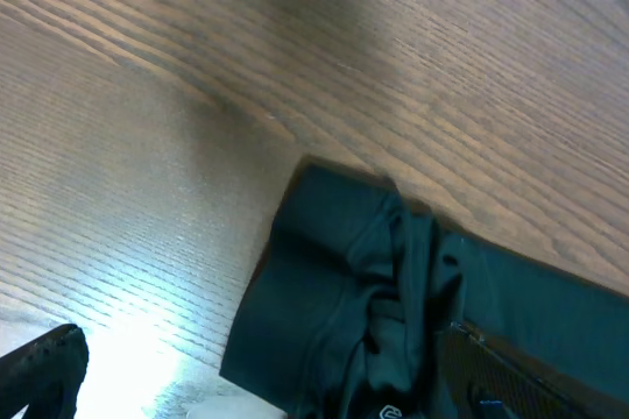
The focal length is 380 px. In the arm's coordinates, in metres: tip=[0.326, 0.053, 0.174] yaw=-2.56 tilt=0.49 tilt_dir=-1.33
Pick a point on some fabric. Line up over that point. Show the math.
Fabric: at (369, 278)
Going straight down, the gripper lands at: (218, 256)
Offset right in the image ≈ 0.112 m
Offset up in the image ≈ -0.016 m
Image right, in the arm's axes = (cos(yaw), sin(yaw)) = (cos(-2.56), sin(-2.56)) = (-0.836, -0.549)
Image up, in the arm's axes = (-sin(yaw), cos(yaw)) = (0.549, -0.836)
Move = offset right * image right + offset up * image up = 0.112 * (-0.836, -0.549) + (-0.016) * (0.549, -0.836) = (-0.102, -0.048) m
Target = tip + move = (0.326, 0.053) + (-0.102, -0.048) = (0.224, 0.005) m
Length of the move = sqrt((-0.102)^2 + (-0.048)^2) = 0.113 m
Lined up to begin with (within 0.02 m)? 0.113 >= 0.02, so no
